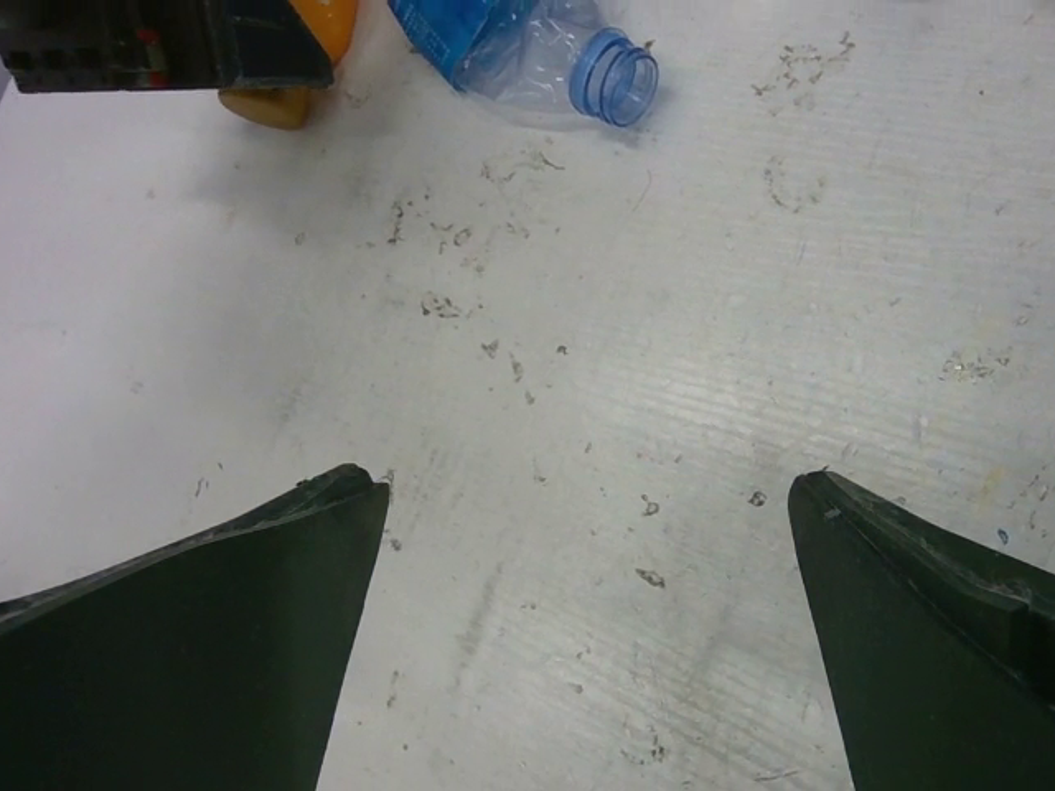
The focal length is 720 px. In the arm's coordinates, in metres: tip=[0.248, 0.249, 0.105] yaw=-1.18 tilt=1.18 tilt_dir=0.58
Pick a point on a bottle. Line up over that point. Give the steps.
Bottle: at (549, 61)
Spot straight below the gripper: (718, 521)
Error right in the picture: about -0.061 m
Error up in the picture: about 0.195 m
Picture right, in the arm's axes = (cos(yaw), sin(yaw)) = (cos(-1.18), sin(-1.18)) = (0.381, -0.925)
Picture up, in the arm's axes = (-sin(yaw), cos(yaw)) = (0.925, 0.381)
Move = error right * picture right + error up * picture up = -0.061 * (0.381, -0.925) + 0.195 * (0.925, 0.381) = (0.157, 0.131) m
New position = tip + move = (0.248, 0.249) + (0.157, 0.131) = (0.405, 0.380) m
Length of the move = sqrt(0.157^2 + 0.131^2) = 0.204 m
Lined up before the move (within 0.02 m)? 0.204 >= 0.02, so no
